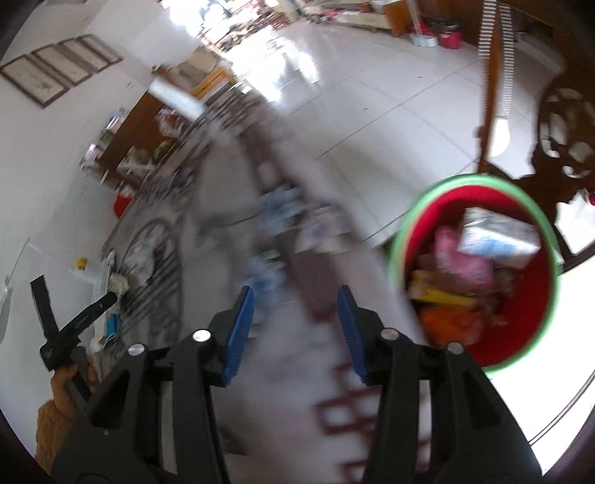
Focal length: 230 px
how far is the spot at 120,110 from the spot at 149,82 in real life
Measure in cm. About 135.0 centimeters
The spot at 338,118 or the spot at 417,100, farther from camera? The spot at 338,118
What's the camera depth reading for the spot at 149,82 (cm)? About 202.5 centimeters
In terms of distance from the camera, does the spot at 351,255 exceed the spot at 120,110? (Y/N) N
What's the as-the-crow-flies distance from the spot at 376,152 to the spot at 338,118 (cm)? About 42.9 centimeters
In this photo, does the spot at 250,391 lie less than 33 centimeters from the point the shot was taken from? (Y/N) Y
